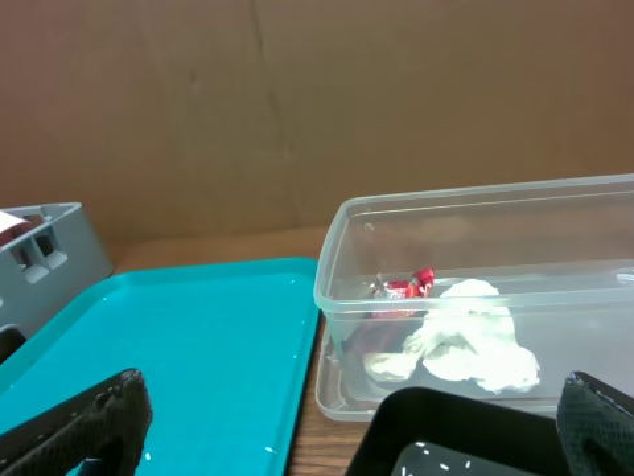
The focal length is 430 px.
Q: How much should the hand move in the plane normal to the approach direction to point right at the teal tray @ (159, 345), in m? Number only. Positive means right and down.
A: -0.19, 0.20
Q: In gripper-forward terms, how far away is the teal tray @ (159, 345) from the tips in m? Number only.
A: 0.27
